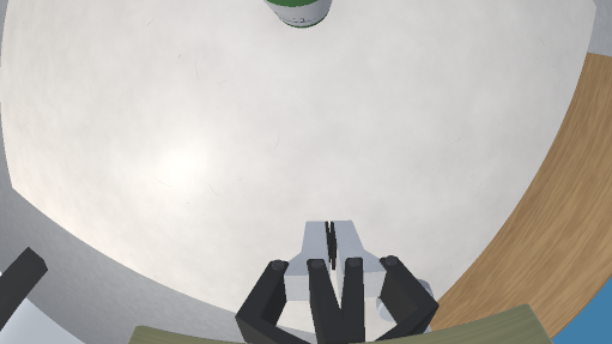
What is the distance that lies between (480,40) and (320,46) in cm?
16.7

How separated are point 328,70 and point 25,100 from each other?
0.47 meters

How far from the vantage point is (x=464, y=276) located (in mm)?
476

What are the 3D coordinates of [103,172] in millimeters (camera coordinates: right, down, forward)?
(-273, -1, 271)

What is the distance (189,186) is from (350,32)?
0.23 metres

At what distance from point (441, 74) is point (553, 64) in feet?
0.59

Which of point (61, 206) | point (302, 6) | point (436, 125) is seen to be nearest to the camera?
point (302, 6)

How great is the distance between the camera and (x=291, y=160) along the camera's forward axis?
25.7cm

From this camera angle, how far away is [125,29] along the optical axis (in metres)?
0.20

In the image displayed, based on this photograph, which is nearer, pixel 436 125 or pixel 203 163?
pixel 436 125

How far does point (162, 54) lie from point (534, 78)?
1.355 feet

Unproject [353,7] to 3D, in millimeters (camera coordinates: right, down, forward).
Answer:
(42, -146, 193)

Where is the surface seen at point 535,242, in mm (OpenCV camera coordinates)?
(423, 129, 325)

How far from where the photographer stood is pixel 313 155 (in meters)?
0.25

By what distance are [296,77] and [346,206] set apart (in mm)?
146

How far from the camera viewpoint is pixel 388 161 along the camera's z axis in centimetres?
25.4

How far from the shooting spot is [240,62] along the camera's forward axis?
21.8 cm

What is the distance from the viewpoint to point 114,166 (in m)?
0.27

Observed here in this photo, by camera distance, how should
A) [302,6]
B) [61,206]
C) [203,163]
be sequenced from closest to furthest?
[302,6], [203,163], [61,206]

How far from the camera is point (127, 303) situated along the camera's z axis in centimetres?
144.5

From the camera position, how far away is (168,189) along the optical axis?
278mm

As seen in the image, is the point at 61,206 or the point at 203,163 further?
the point at 61,206
